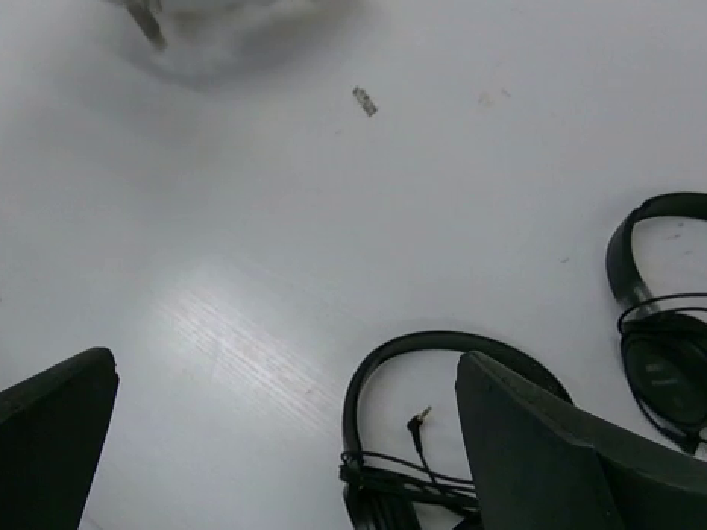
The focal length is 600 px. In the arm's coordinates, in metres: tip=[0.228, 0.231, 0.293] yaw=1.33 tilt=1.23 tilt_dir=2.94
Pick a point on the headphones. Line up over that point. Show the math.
Headphones: at (689, 375)
Going straight down, the gripper lands at: (347, 453)
Gap right in the picture ≈ 0.206 m
Gap up in the picture ≈ 0.040 m
Picture right, in the arm's axes = (cos(yaw), sin(yaw)) = (cos(1.33), sin(1.33)) = (0.238, 0.971)
Picture up, in the arm's axes = (-sin(yaw), cos(yaw)) = (-0.971, 0.238)
Move = gap right × picture right + gap up × picture up = 0.206 × (0.238, 0.971) + 0.040 × (-0.971, 0.238) = (0.010, 0.210) m
Goal = tip + move = (0.228, 0.231) + (0.010, 0.210) = (0.238, 0.441) m
Length of the move = √(0.010² + 0.210²) = 0.210 m
Lined up before the move (within 0.02 m)? 0.210 ≥ 0.02, so no
